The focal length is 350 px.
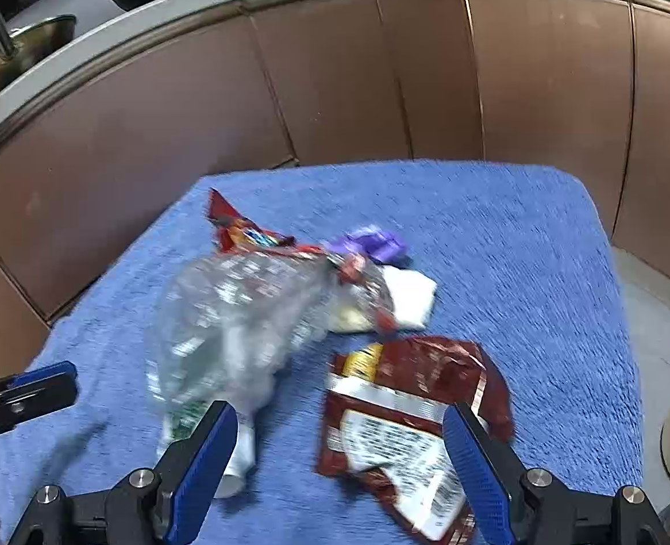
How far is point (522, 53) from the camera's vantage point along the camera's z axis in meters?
0.671

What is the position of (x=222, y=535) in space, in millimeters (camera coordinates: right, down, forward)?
(-64, 142, 148)

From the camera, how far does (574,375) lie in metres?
0.168

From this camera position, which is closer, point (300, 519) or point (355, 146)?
point (300, 519)

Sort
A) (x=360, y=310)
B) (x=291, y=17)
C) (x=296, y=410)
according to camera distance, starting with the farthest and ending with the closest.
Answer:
(x=291, y=17) → (x=360, y=310) → (x=296, y=410)

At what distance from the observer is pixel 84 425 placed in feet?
0.764

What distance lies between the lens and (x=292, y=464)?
6.92 inches

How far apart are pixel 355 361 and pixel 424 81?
0.798 meters

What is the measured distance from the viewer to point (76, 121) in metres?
0.408

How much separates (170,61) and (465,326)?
0.571m

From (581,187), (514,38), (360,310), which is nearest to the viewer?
(360,310)

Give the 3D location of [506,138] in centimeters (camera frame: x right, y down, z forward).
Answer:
(48.1, -39.6, 87.7)

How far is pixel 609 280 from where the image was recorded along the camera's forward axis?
0.696ft

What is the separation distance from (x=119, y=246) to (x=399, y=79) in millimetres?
673

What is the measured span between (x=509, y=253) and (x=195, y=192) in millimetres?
481

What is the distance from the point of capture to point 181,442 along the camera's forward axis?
0.082 metres

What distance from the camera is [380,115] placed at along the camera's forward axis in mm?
737

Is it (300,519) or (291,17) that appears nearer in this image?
(300,519)

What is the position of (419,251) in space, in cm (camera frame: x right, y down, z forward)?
(7.0, -1.8, 28.8)

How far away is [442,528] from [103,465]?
243 millimetres

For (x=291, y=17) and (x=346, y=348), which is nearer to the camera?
(x=346, y=348)

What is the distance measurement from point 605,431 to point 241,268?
23.3cm

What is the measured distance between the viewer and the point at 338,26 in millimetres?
583
